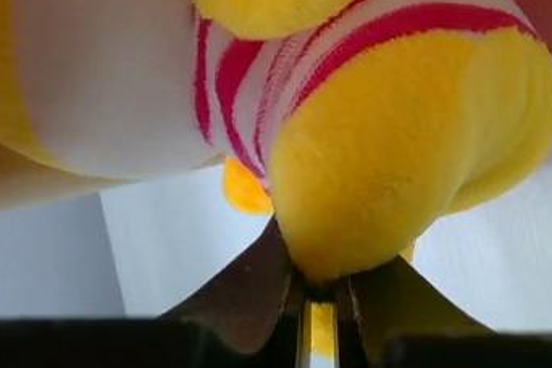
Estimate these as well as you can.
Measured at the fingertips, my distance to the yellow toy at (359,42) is 2.4 inches.
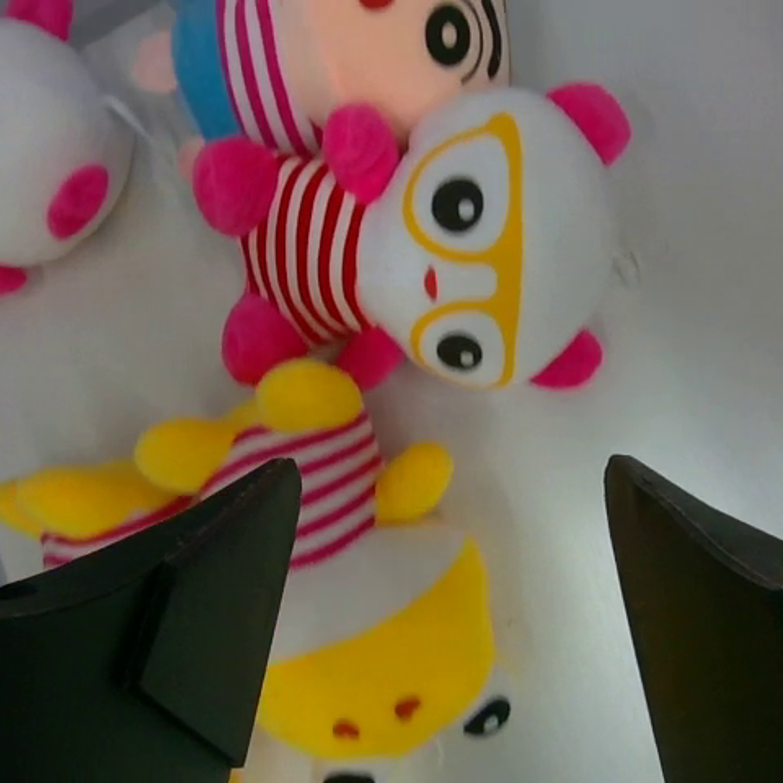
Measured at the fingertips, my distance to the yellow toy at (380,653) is 5.2 inches.
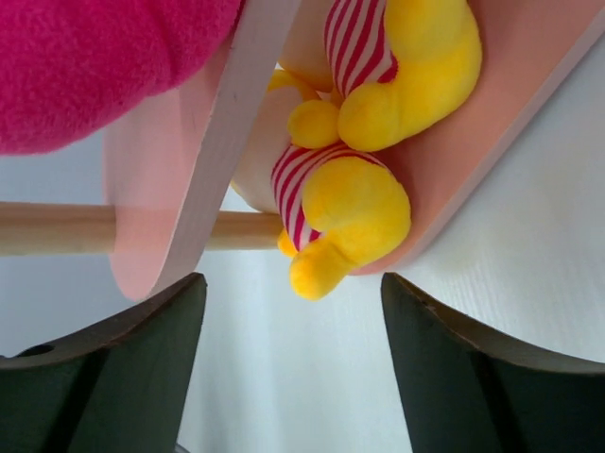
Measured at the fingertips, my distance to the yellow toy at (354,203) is 3.1 inches.
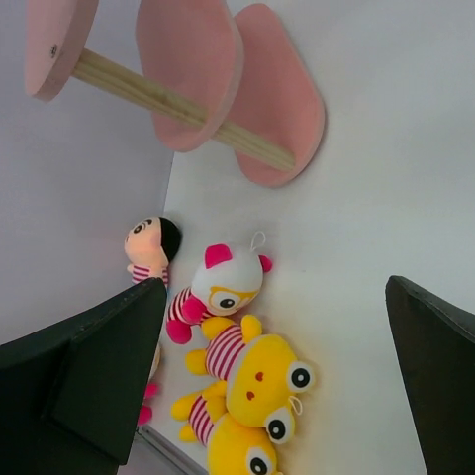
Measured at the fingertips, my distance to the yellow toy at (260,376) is 14.6 inches.
